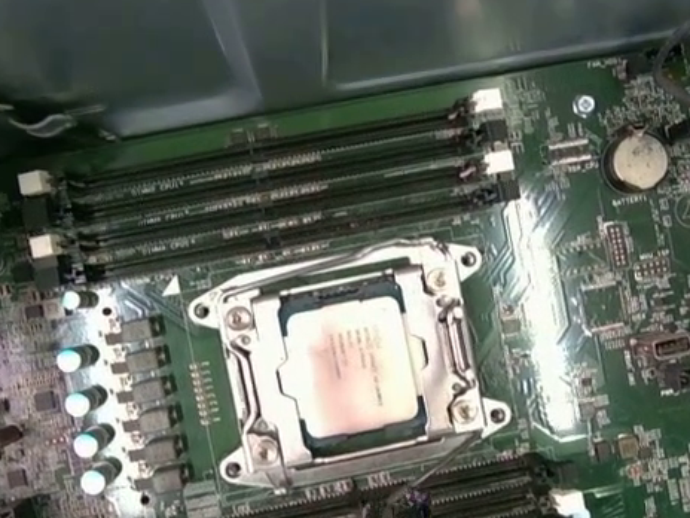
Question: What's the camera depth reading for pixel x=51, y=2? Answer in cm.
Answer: It's 12.8 centimeters away.

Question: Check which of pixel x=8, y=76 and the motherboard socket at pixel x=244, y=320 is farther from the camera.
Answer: The motherboard socket at pixel x=244, y=320 is more distant.

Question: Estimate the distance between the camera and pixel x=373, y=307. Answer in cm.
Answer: I'd say 20.0 centimeters.

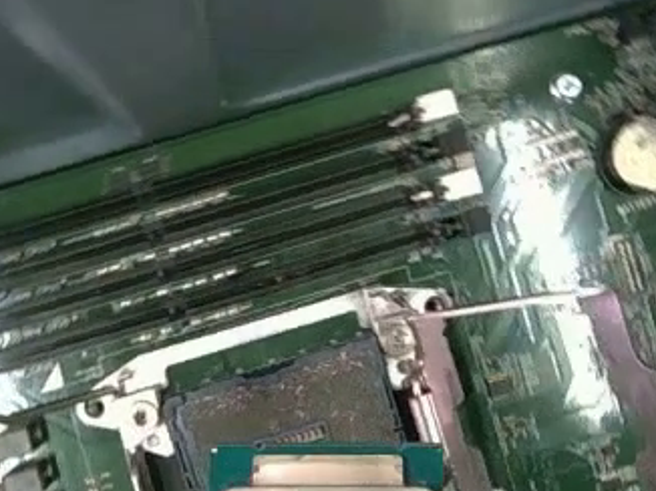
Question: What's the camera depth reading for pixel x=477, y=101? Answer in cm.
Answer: It's 22.1 centimeters away.

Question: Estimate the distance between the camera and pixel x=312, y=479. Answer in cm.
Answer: I'd say 15.4 centimeters.

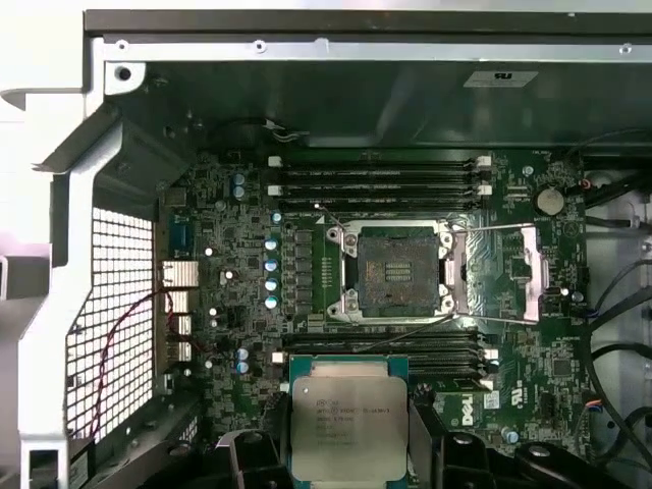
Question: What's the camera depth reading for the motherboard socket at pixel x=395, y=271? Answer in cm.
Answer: It's 29.5 centimeters away.

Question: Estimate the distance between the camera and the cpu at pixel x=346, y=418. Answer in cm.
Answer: I'd say 14.9 centimeters.

